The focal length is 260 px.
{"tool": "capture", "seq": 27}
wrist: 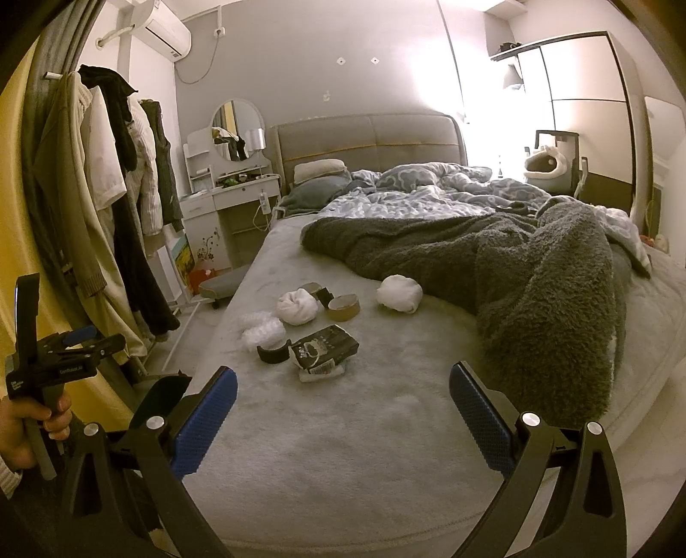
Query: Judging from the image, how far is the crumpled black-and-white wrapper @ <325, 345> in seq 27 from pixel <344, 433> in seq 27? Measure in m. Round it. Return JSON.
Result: {"result_m": 0.11}
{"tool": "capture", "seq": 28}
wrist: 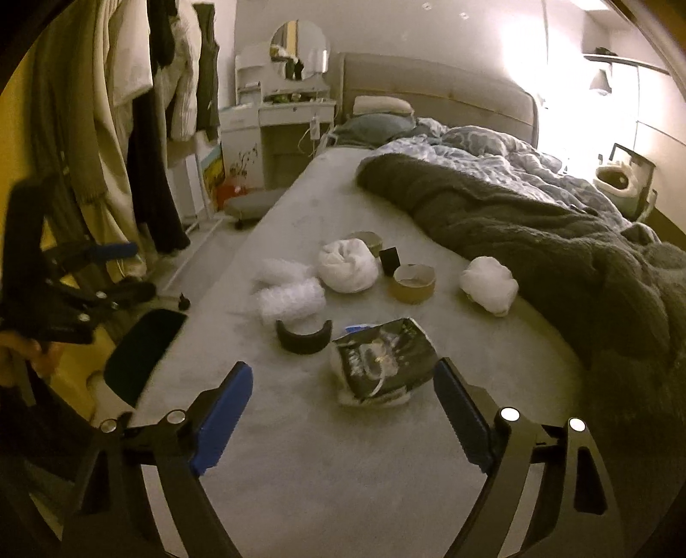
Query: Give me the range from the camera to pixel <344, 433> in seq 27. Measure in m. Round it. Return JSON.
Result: {"result_m": 0.23}
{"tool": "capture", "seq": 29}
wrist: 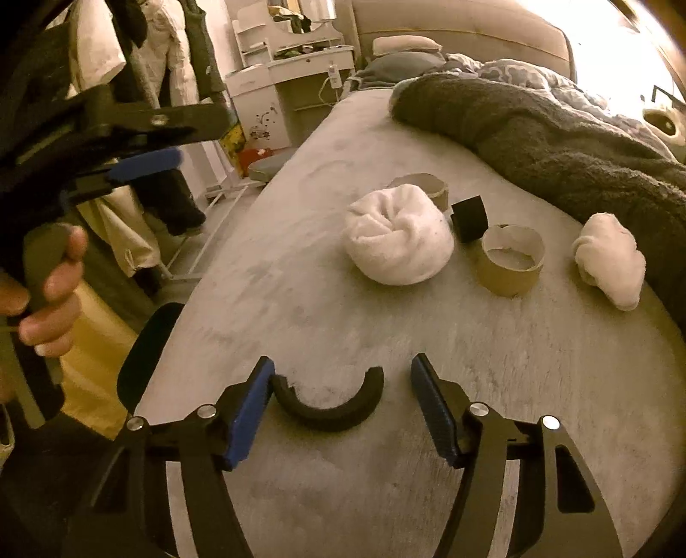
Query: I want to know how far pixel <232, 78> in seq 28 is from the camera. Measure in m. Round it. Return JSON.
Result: {"result_m": 1.31}
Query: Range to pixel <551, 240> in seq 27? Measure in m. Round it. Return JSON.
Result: {"result_m": 0.22}
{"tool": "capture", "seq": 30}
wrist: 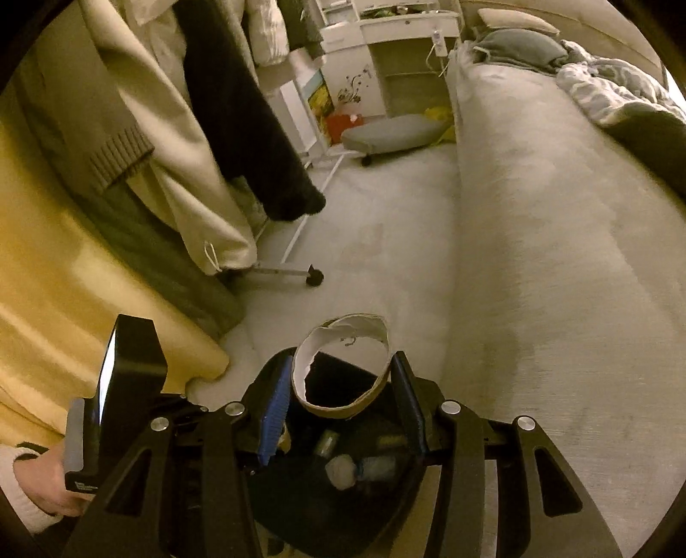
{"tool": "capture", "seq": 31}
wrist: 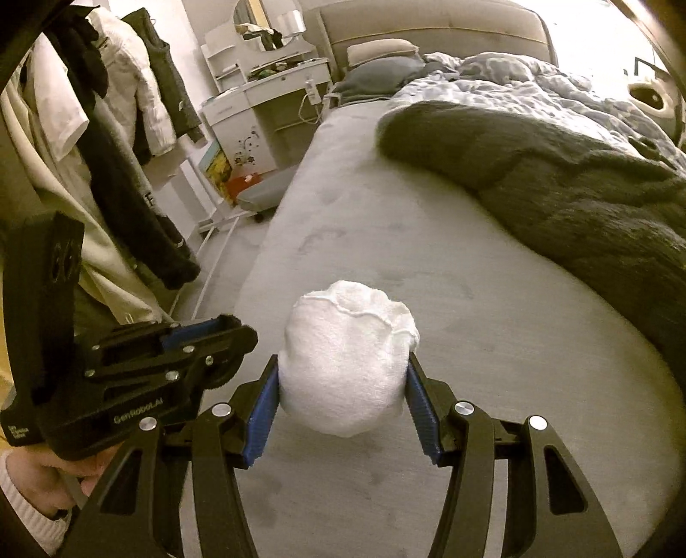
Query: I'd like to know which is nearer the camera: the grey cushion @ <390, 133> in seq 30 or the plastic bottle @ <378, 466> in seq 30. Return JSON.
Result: {"result": "plastic bottle"}
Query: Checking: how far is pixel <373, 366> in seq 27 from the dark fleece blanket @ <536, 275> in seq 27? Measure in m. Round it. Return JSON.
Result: {"result_m": 0.21}
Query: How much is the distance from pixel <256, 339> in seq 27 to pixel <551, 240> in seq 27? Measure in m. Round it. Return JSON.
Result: {"result_m": 0.40}
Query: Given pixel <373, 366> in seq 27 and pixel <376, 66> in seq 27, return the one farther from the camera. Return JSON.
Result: {"result": "pixel <376, 66> in seq 27"}
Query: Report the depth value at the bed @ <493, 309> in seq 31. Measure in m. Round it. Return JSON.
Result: {"result_m": 0.17}
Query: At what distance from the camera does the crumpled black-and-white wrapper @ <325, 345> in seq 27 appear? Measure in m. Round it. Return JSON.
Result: {"result_m": 0.30}
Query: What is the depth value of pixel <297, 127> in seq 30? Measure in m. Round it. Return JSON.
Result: {"result_m": 1.03}
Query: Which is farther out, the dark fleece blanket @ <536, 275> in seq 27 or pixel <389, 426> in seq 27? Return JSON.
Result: {"result": "pixel <389, 426> in seq 27"}
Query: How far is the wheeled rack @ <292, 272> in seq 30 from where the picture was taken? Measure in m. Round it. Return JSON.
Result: {"result_m": 0.73}
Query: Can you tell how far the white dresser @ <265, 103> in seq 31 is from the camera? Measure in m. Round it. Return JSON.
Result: {"result_m": 1.25}
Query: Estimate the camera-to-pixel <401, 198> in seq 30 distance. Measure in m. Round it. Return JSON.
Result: {"result_m": 0.86}
